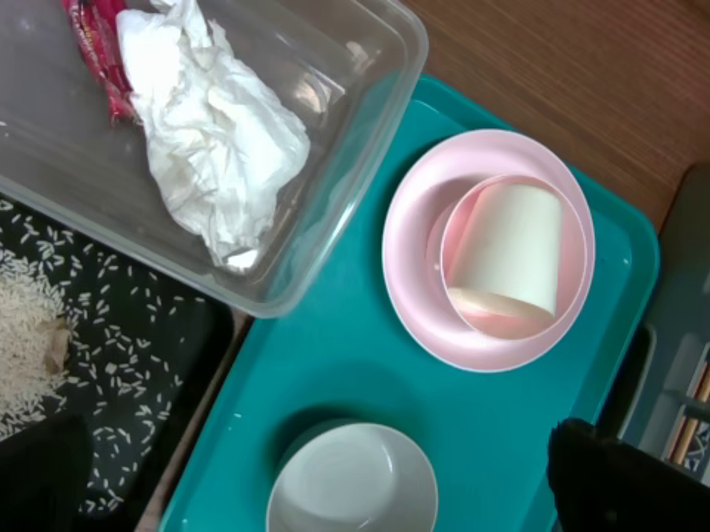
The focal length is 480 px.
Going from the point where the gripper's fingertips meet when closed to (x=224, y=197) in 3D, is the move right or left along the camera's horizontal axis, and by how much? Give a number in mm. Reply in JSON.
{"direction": "left", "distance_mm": 74}

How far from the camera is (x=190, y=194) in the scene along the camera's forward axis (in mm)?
287

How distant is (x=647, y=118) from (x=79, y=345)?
0.50 metres

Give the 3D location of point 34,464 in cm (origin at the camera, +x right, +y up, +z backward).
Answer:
(-5.2, -3.2, -7.3)

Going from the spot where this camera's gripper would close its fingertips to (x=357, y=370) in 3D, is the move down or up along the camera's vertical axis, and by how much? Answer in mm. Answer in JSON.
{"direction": "down", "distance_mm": 45}

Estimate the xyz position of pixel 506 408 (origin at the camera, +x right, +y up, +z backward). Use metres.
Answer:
(0.126, -0.120, -0.410)

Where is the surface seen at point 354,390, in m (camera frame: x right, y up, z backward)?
(-0.001, -0.095, -0.367)

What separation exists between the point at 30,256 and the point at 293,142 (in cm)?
18.4

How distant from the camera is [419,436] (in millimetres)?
386

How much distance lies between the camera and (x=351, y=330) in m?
0.36

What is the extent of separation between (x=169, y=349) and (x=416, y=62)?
0.24m

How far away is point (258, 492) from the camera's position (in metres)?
0.35

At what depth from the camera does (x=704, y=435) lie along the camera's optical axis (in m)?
0.36

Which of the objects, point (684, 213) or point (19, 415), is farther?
point (684, 213)

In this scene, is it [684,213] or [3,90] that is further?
[684,213]

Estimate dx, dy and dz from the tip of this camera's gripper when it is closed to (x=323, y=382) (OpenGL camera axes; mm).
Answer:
(-17, -53, -264)

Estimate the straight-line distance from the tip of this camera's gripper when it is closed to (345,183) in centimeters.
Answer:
18.2

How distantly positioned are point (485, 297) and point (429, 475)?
140 millimetres

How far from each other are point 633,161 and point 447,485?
12.93 inches

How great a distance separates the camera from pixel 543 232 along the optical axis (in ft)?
1.09

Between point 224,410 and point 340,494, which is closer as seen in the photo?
point 224,410

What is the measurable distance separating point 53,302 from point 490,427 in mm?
344

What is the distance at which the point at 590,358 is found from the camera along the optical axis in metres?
0.44

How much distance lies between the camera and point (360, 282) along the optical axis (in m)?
0.36

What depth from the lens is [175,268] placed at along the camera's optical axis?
0.24 m

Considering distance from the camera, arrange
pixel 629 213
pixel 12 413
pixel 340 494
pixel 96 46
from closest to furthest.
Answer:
pixel 96 46
pixel 12 413
pixel 340 494
pixel 629 213

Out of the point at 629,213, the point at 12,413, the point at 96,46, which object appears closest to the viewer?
the point at 96,46
